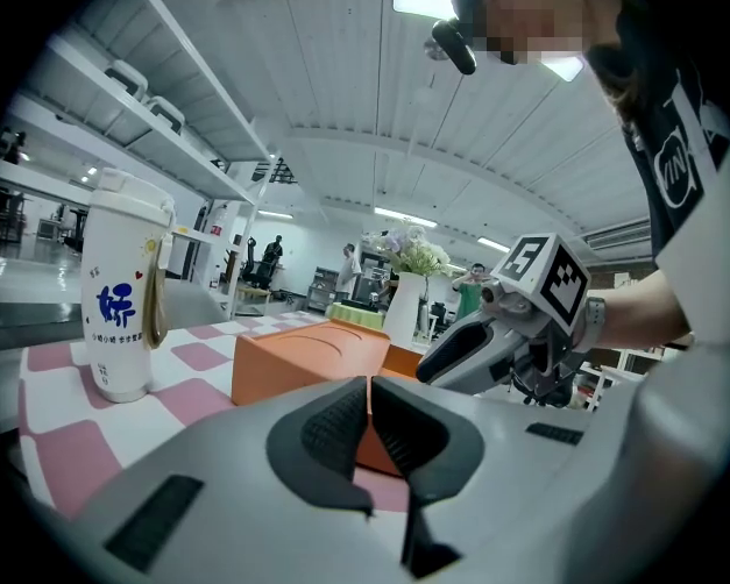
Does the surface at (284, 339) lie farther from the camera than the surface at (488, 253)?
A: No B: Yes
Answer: A
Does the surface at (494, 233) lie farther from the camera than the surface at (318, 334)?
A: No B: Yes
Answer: B
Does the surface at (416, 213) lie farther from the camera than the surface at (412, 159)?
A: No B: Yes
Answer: B
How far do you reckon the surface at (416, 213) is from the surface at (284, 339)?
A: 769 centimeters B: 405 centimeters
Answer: B
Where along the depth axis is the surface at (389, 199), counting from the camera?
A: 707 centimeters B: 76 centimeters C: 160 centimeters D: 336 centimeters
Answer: D
